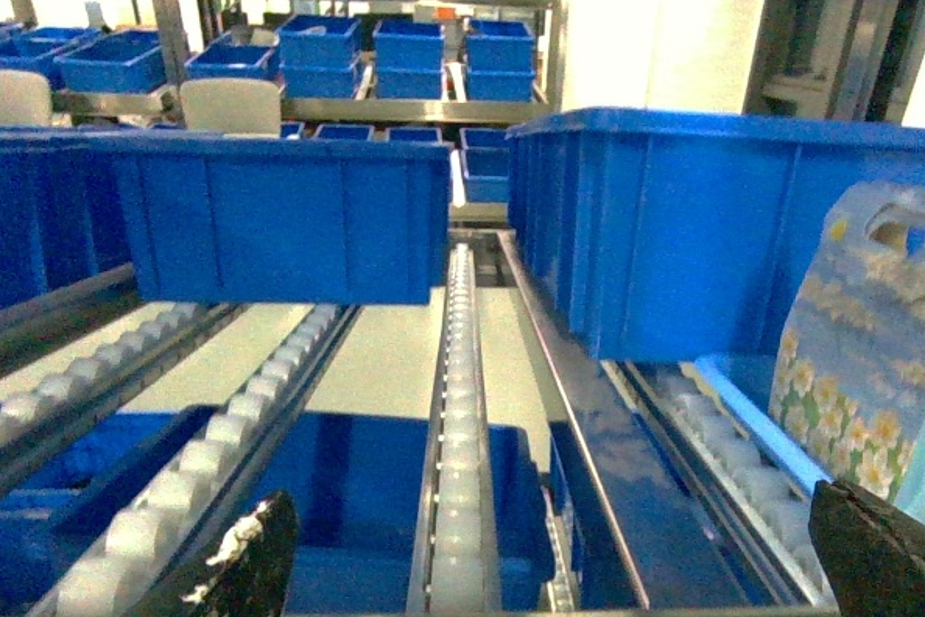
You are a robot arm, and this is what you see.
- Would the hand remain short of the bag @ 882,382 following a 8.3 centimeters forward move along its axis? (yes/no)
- Yes.
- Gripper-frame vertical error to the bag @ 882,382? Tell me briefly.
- It's 8.0 centimeters down in the gripper's frame.
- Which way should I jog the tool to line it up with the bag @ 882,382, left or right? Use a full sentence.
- To grasp the bag @ 882,382, the jaws have to slide right.
